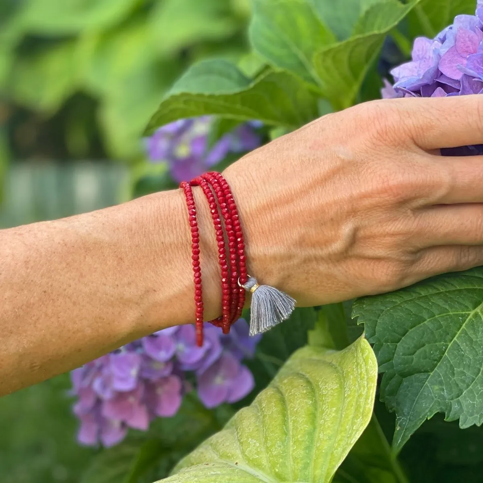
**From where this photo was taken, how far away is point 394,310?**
16.0 in

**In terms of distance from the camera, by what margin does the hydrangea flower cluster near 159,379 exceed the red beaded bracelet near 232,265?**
3.4 in

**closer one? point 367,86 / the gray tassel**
the gray tassel

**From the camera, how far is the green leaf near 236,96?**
19.1 in

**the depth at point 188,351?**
19.9 in

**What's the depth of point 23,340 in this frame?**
16.8 in

